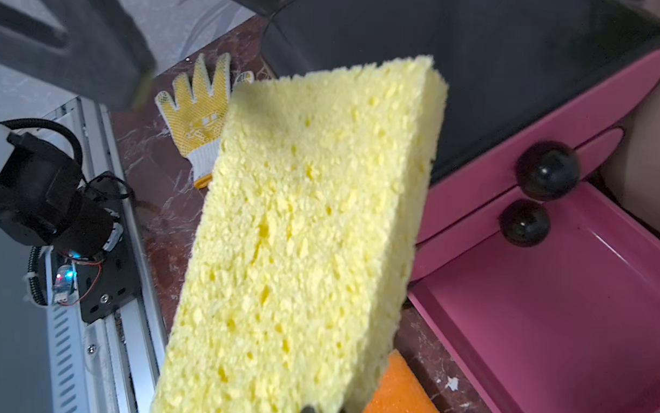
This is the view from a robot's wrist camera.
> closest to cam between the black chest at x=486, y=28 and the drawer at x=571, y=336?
black chest
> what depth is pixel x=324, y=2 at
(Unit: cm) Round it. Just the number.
27
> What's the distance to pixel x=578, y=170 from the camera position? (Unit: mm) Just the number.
194
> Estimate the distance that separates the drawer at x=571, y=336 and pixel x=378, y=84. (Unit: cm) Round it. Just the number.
28
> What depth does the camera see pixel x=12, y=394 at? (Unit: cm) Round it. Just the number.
38
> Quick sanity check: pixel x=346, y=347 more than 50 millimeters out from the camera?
Yes
